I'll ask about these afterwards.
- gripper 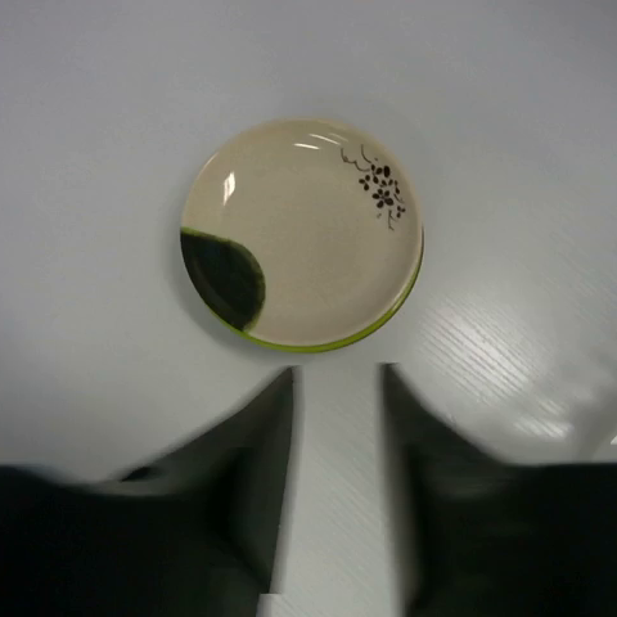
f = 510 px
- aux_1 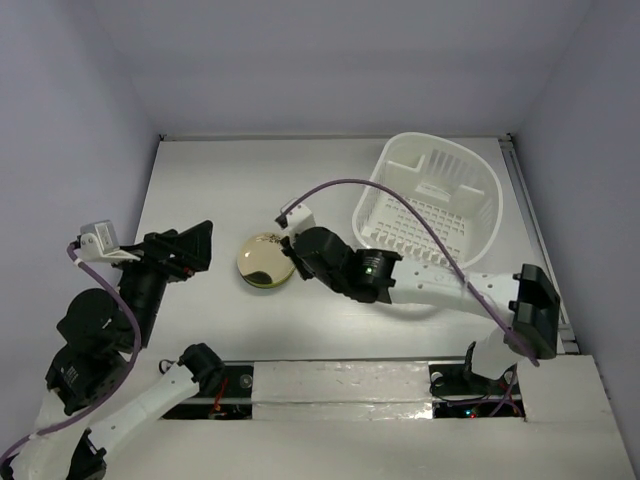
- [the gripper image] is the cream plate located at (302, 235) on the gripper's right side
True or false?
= false
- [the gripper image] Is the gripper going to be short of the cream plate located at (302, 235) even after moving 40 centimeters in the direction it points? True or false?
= false
